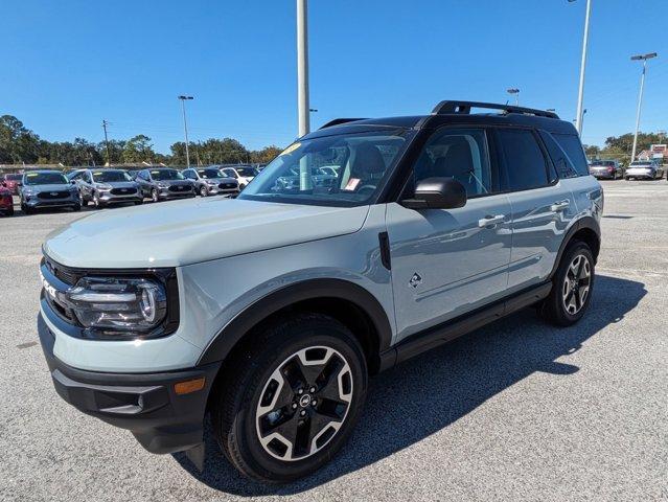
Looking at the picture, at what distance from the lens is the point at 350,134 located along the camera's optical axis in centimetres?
325

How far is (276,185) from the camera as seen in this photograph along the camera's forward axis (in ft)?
10.7

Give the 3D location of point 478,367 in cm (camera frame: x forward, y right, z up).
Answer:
(346, 113, -92)

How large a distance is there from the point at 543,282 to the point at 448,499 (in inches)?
91.9

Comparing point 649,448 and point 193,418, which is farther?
point 649,448

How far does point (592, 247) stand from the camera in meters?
4.52

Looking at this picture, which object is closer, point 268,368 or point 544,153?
point 268,368

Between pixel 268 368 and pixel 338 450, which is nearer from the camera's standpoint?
pixel 268 368

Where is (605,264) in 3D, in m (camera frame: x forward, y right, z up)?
(6.86, 4.23, -0.20)

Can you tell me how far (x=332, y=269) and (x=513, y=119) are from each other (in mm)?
2401

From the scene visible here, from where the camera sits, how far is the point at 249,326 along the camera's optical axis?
6.42 feet

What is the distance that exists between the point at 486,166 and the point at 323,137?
1.26 meters

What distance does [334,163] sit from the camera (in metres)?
3.15

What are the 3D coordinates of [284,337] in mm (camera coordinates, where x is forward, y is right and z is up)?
(2102, -234, -411)

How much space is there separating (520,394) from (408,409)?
2.65 ft

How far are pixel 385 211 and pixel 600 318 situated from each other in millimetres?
3287

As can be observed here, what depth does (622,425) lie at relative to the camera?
267 centimetres

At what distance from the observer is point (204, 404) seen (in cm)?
192

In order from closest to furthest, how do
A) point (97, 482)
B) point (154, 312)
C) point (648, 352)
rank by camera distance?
point (154, 312) < point (97, 482) < point (648, 352)

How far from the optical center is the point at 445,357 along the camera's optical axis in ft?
12.1

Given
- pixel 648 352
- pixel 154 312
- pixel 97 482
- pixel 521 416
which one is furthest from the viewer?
pixel 648 352

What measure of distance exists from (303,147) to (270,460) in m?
2.30

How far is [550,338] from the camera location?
13.1 feet
